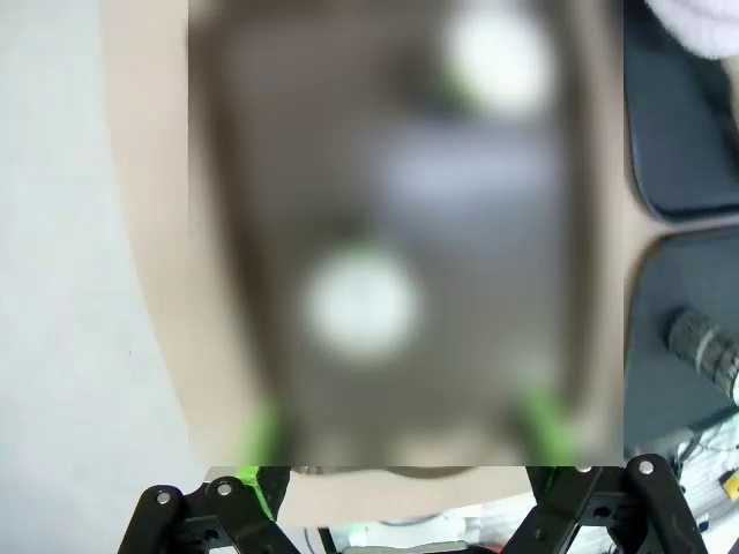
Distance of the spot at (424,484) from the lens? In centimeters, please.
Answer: Depth: 39.8cm.
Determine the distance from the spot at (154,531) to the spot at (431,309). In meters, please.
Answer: It's about 0.274m.
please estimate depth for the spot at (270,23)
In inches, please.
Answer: Roughly 10.1in.
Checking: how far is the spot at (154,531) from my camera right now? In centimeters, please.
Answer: Around 8.2cm.
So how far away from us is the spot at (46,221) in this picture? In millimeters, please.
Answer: Around 300mm.
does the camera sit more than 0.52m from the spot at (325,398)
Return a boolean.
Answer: false
